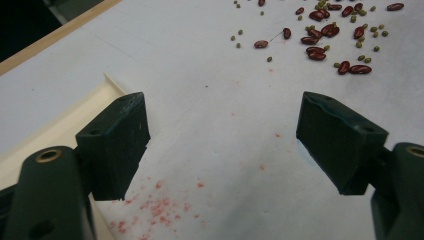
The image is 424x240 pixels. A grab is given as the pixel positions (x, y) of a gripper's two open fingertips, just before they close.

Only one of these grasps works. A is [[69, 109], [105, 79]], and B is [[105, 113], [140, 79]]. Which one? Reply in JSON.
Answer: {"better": "B", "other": "slips"}

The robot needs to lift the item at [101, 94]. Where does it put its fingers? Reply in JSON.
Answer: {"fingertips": [[109, 105], [124, 75]]}

